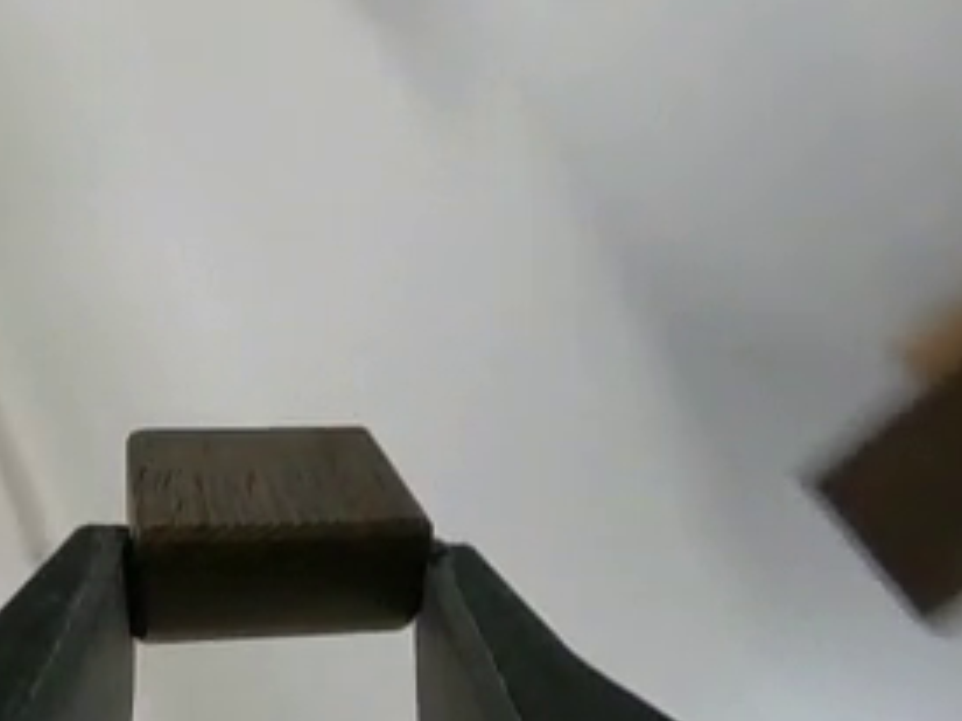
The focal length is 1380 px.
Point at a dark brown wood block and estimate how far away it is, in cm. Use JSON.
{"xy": [264, 530], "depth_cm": 13.5}
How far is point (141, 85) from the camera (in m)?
0.438
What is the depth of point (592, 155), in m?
0.341
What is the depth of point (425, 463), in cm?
37.7
